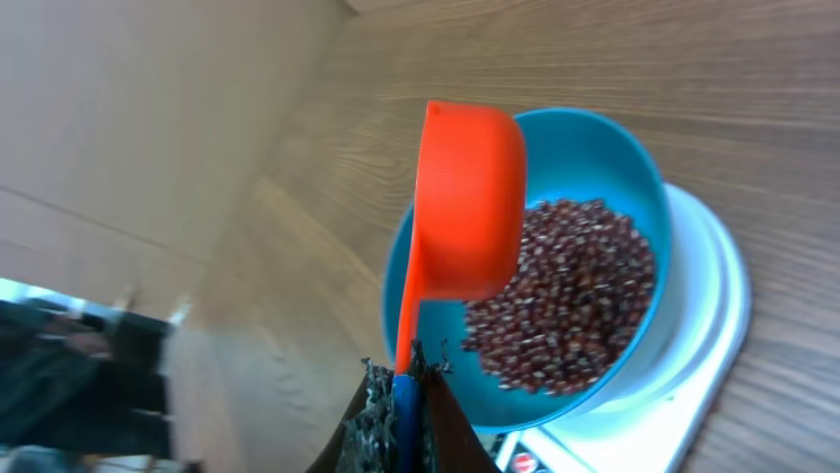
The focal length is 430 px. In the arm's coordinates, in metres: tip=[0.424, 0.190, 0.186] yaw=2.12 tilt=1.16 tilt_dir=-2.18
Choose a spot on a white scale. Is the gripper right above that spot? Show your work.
White scale: pixel (631, 435)
Where the gripper would land: (658, 452)
Error right in the picture ~ -0.010 m
Error up in the picture ~ 0.008 m
Picture right, in the arm's axes = (cos(yaw), sin(yaw)) = (cos(2.12), sin(2.12)) = (-0.522, 0.853)
Picture up, in the arm's axes = (-sin(yaw), cos(yaw)) = (-0.853, -0.522)
Move = error right * picture right + error up * picture up = -0.010 * (-0.522, 0.853) + 0.008 * (-0.853, -0.522) = (-0.002, -0.013) m
Target = tip + move = (0.424, 0.190) + (-0.002, -0.013) = (0.422, 0.177) m
Distance to move = sqrt((-0.002)**2 + (-0.013)**2) = 0.013 m
Lined up (within 0.02 m)? 0.013 < 0.02, so yes
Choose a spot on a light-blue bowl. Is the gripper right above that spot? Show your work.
Light-blue bowl: pixel (591, 163)
Where the gripper would land: (658, 452)
Error right in the picture ~ 0.016 m (as if seen from straight overhead; perspective puts the point's pixel left of the landing spot)
Error up in the picture ~ 0.144 m
Picture right, in the arm's axes = (cos(yaw), sin(yaw)) = (cos(2.12), sin(2.12)) = (-0.522, 0.853)
Picture up, in the arm's axes = (-sin(yaw), cos(yaw)) = (-0.853, -0.522)
Move = error right * picture right + error up * picture up = 0.016 * (-0.522, 0.853) + 0.144 * (-0.853, -0.522) = (-0.131, -0.062) m
Target = tip + move = (0.424, 0.190) + (-0.131, -0.062) = (0.293, 0.128) m
Distance to move = sqrt((-0.131)**2 + (-0.062)**2) = 0.145 m
Lined up (within 0.02 m)? 0.145 >= 0.02, so no
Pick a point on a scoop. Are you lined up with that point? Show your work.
Scoop: pixel (470, 163)
Where the gripper would land: (658, 452)
Error right in the picture ~ 0.018 m (as if seen from straight overhead; perspective puts the point's pixel left of the landing spot)
Error up in the picture ~ 0.057 m
Picture right, in the arm's axes = (cos(yaw), sin(yaw)) = (cos(2.12), sin(2.12)) = (-0.522, 0.853)
Picture up, in the arm's axes = (-sin(yaw), cos(yaw)) = (-0.853, -0.522)
Move = error right * picture right + error up * picture up = 0.018 * (-0.522, 0.853) + 0.057 * (-0.853, -0.522) = (-0.058, -0.014) m
Target = tip + move = (0.424, 0.190) + (-0.058, -0.014) = (0.366, 0.176) m
Distance to move = sqrt((-0.058)**2 + (-0.014)**2) = 0.060 m
Lined up (within 0.02 m)? 0.060 >= 0.02, so no
